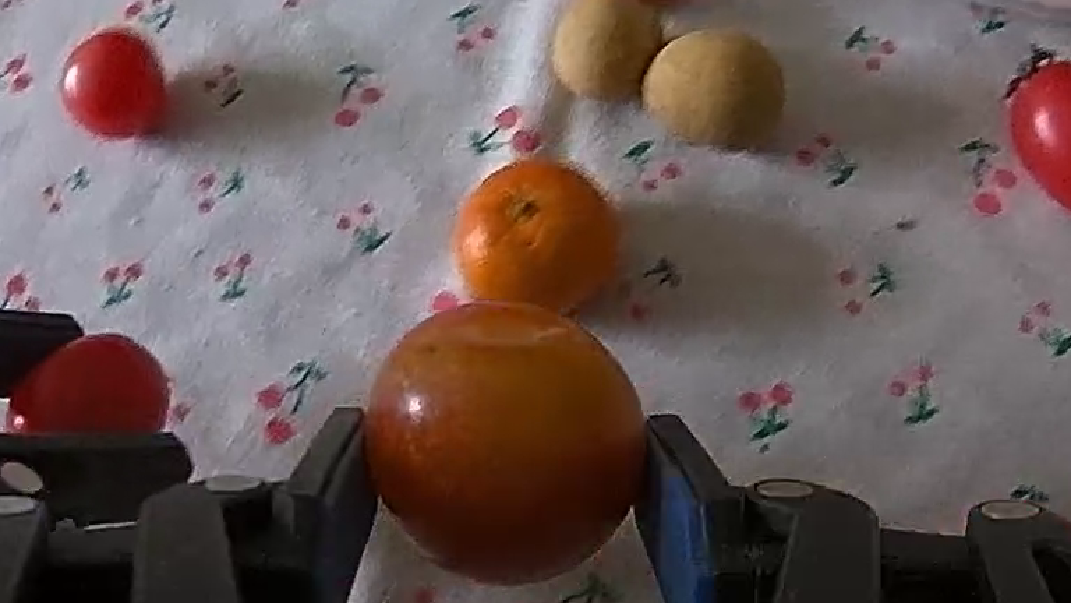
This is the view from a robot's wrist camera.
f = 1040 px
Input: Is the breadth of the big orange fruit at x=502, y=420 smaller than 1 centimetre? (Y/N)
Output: N.
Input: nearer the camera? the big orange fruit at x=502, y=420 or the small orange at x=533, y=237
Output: The big orange fruit.
